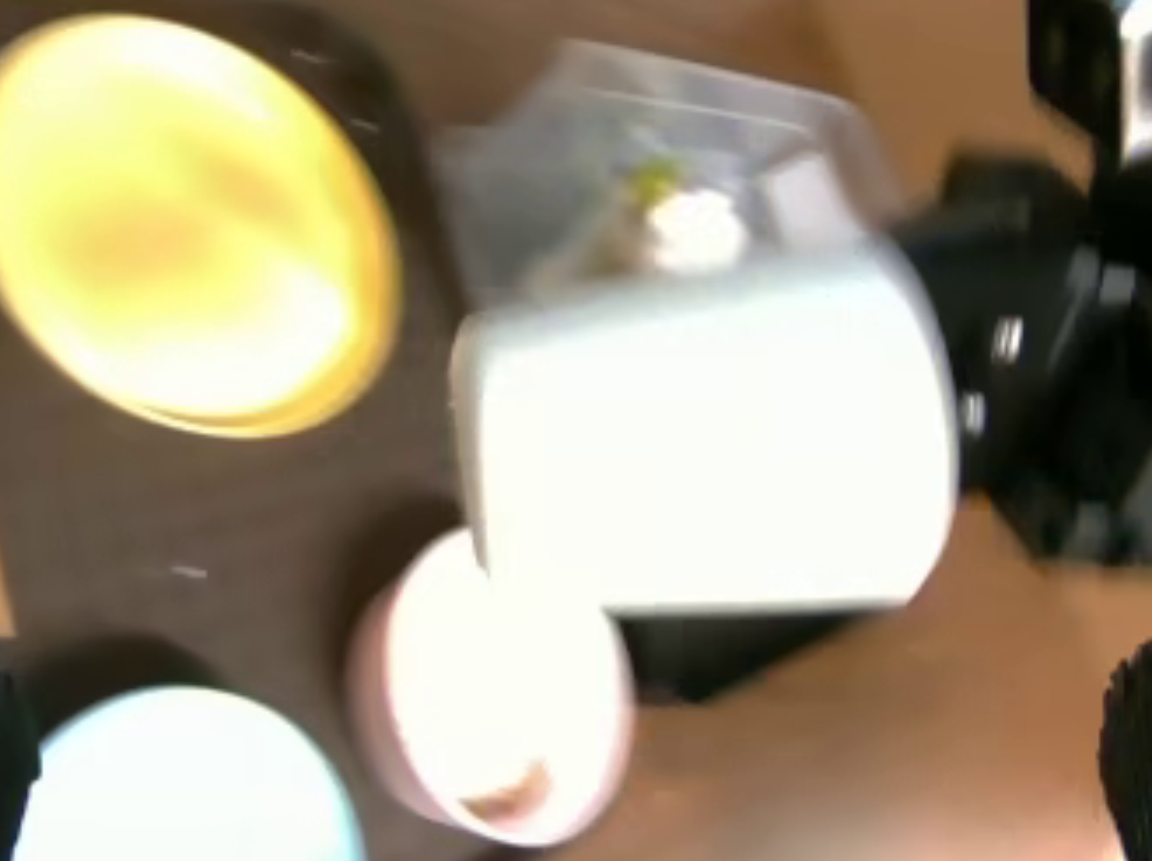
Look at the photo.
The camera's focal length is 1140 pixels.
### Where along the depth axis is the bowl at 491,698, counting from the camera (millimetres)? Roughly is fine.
489 mm

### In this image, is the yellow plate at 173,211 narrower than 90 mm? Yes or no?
no

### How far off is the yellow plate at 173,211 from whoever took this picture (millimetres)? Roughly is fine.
470 mm

